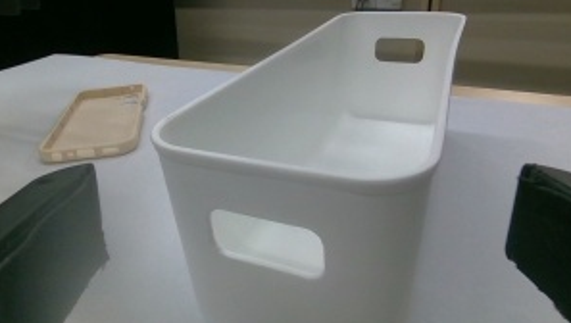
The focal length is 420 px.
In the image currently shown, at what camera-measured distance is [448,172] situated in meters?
0.308

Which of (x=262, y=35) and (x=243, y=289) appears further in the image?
(x=262, y=35)

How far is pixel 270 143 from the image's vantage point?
246mm

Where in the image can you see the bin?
[310, 237]

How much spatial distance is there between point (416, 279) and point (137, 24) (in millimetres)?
1521

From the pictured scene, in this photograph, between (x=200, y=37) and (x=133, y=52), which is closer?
(x=133, y=52)

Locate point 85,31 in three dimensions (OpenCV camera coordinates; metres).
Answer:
(-0.775, -0.503, 1.561)

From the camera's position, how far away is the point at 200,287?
0.171 m

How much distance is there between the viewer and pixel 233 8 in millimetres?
1673

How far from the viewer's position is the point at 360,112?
389 millimetres

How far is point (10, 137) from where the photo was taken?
38.8 cm

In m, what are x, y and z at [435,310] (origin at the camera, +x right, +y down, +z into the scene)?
(0.070, 0.070, 0.202)

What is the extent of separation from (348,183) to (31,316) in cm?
7.9

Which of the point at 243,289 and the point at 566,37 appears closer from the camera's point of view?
the point at 243,289

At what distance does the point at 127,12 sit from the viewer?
1.484m

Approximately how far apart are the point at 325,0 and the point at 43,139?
1314 mm

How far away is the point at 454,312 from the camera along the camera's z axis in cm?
20.1

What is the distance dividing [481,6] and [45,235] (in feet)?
5.057
